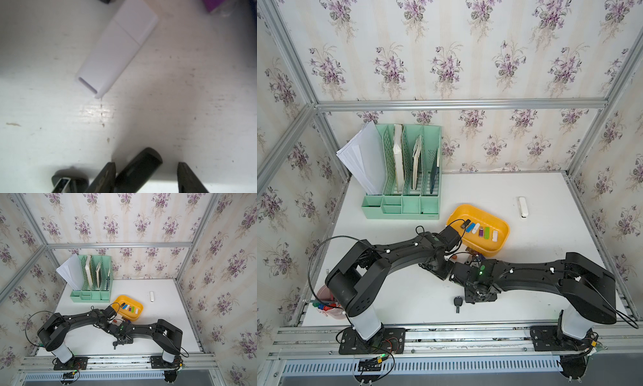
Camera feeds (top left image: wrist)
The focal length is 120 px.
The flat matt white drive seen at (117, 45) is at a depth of 7 cm.
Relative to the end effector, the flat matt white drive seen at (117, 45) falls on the left.
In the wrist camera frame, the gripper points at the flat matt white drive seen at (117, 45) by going up.
